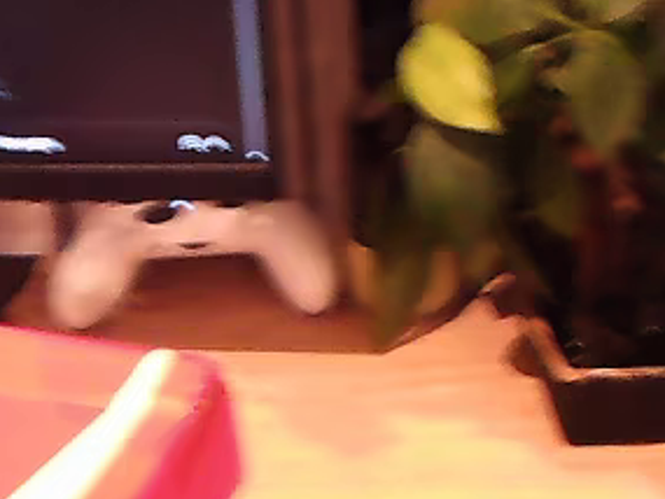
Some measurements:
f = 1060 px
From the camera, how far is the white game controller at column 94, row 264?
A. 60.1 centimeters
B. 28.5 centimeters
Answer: A
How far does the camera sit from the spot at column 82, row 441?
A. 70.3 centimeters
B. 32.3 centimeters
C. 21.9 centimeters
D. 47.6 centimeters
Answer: B
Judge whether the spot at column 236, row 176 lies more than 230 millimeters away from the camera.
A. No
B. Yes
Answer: B
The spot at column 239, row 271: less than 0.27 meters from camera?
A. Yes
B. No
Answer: B
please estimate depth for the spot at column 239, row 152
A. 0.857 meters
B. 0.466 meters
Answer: B
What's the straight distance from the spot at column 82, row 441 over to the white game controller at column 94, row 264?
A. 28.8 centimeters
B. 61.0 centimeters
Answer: A
